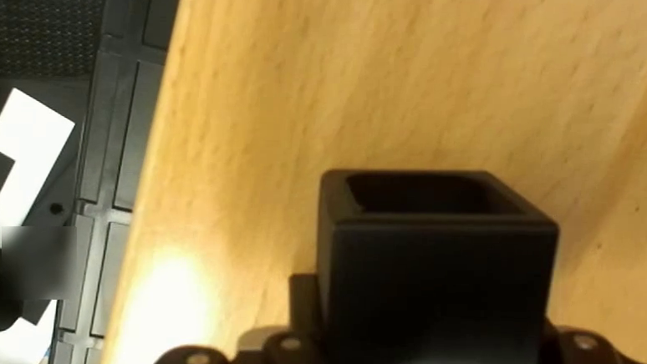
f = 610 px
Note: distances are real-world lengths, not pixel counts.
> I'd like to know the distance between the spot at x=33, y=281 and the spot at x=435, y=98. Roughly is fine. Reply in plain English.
The direct distance between the spot at x=33, y=281 and the spot at x=435, y=98 works out to 35 centimeters.
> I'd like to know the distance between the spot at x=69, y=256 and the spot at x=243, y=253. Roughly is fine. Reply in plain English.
The direct distance between the spot at x=69, y=256 and the spot at x=243, y=253 works out to 25 centimeters.
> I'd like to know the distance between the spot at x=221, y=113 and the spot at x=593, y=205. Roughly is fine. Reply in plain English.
The direct distance between the spot at x=221, y=113 and the spot at x=593, y=205 works out to 10 centimeters.
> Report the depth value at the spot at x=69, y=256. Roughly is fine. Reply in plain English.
From the viewpoint of this photo, the spot at x=69, y=256 is 37 centimeters away.
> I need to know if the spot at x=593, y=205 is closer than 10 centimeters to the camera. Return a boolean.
False
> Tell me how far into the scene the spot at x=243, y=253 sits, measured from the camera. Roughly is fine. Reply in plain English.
Looking through the camera, the spot at x=243, y=253 is about 17 centimeters away.
